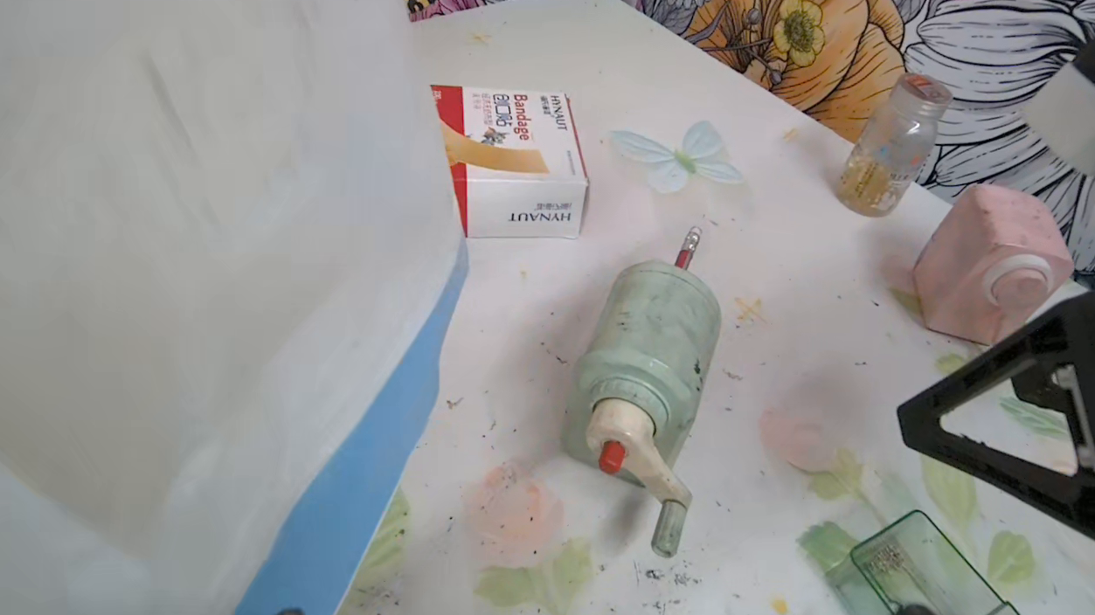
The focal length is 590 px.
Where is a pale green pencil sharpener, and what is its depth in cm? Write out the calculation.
Location: (641, 370)
Opposite edges: (575, 375), (700, 396)
Apparent size = √((700 − 575)² + (396 − 375)²) = 127 px
Physical size ≈ 5.3 cm
Depth = focal length × physical size ÷ apparent size = 590 × 5.3 ÷ 127 = 24.6 cm
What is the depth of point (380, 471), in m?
0.159
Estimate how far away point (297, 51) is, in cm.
12.0
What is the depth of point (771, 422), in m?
0.335
